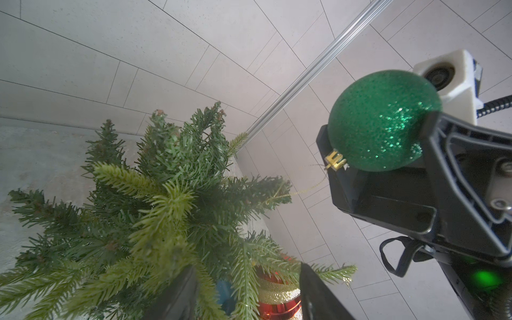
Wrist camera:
How far do the fingertips need to slide left or right to match up with the green ornament at (379, 110)? Roughly is fine. Answer in a sentence. -> The horizontal offset in the image from the tool tip to the green ornament at (379, 110) is 7 cm right.
Tell me how much farther the gripper must advance to line up with the green ornament at (379, 110). Roughly is fine. Answer in a sentence. -> The fingertips would come level with the green ornament at (379, 110) after a forward move of 3 cm.
